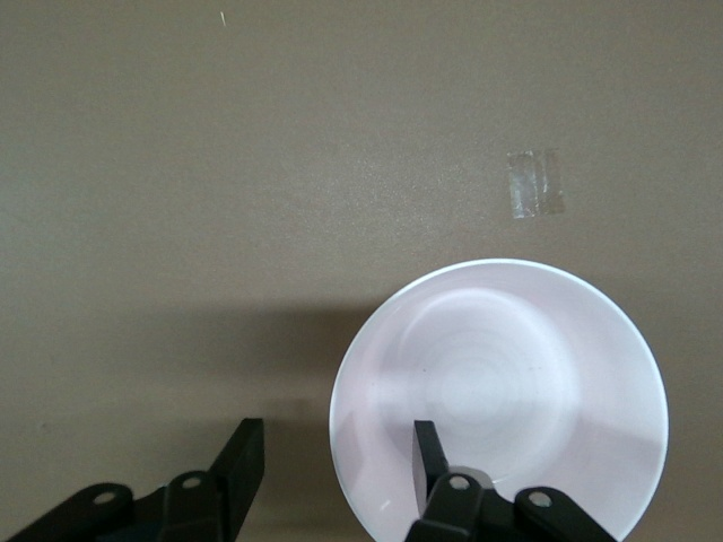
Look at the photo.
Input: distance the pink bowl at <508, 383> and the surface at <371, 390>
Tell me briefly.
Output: Around 6.2 cm, point to point.
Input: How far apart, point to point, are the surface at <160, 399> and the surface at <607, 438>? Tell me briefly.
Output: 19.4 cm
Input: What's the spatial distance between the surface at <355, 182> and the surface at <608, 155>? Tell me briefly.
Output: Straight line: 11.3 cm.
